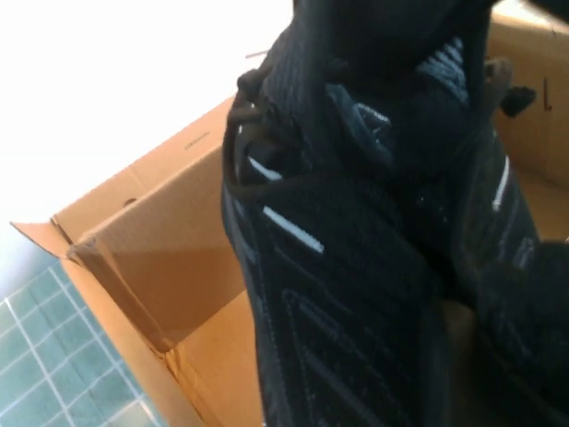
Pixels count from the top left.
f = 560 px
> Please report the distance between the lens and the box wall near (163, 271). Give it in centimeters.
38.9 cm
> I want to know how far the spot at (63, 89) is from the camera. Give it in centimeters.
45.9 cm
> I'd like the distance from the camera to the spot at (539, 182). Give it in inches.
17.3 in
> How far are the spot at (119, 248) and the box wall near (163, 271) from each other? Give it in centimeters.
4.1 cm
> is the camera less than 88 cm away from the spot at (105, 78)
yes
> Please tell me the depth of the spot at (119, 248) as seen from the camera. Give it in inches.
14.2 in
